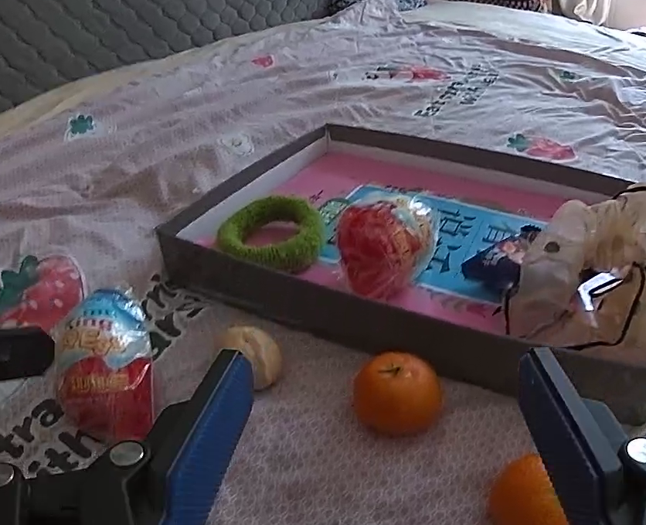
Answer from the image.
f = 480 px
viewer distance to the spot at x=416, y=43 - 32 in
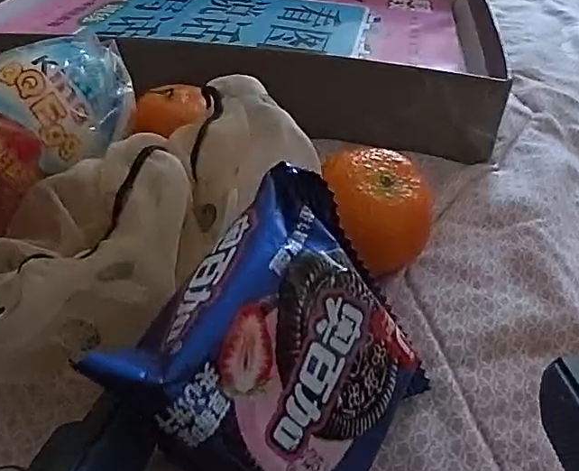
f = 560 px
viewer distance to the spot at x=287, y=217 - 5 in
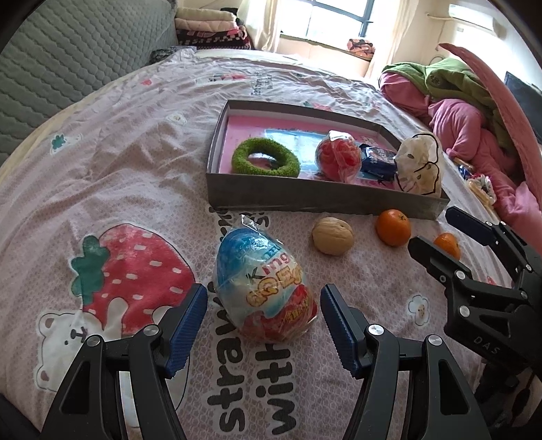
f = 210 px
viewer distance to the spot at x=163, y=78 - 18 in
